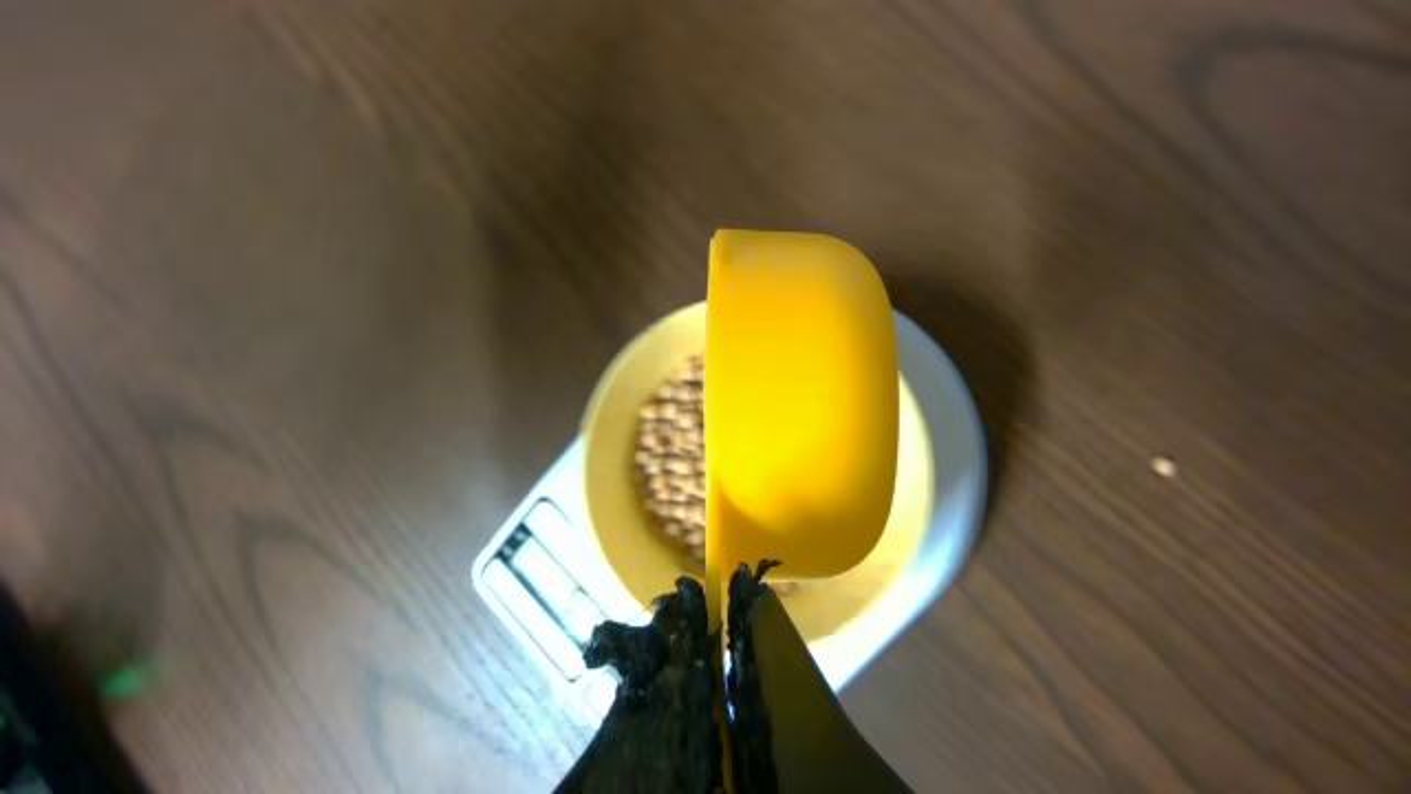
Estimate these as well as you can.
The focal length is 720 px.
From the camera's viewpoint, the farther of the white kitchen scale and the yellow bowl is the white kitchen scale.
